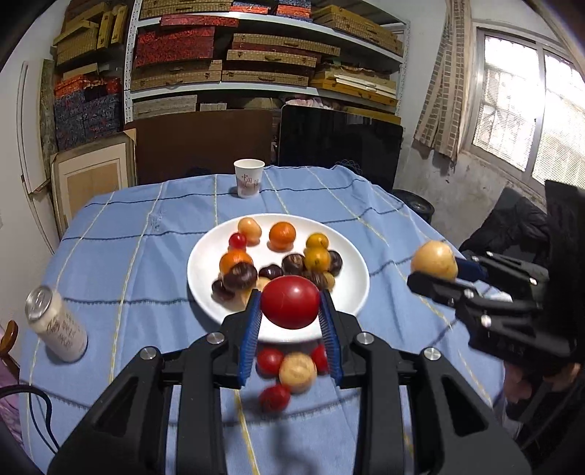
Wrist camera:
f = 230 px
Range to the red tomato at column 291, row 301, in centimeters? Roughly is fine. It's about 11 centimeters away.
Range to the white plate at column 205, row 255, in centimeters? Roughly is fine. It's about 32 centimeters away.
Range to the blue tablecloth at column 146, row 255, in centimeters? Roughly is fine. It's about 33 centimeters away.
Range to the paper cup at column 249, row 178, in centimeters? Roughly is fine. It's about 50 centimeters away.
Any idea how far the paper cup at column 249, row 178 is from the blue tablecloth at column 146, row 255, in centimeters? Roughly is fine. Roughly 28 centimeters in a straight line.
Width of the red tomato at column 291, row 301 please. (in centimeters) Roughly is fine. That'd be about 3 centimeters.
